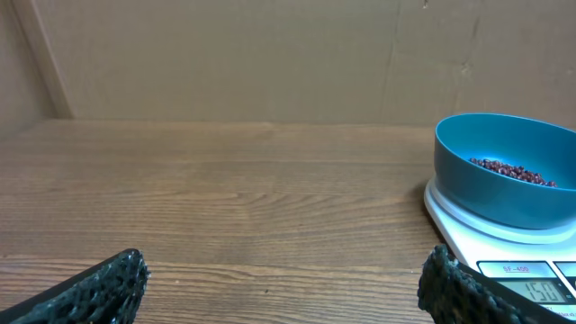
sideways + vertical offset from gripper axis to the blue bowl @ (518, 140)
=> right by 28.9 cm, down by 6.3 cm
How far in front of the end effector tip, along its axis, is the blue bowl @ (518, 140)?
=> around 26.9 cm
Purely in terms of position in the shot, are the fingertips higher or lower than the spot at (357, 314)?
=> higher
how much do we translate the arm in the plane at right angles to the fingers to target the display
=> right by 21.6 cm, down by 13.7 cm
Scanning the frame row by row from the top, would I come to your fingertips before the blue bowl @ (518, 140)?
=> no
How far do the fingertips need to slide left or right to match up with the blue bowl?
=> right by 28.9 cm
